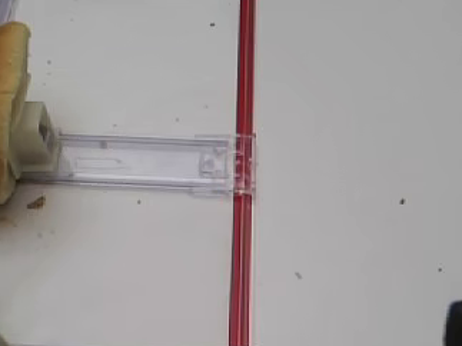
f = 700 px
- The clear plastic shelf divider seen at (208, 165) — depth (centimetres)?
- Around 40.0 cm.
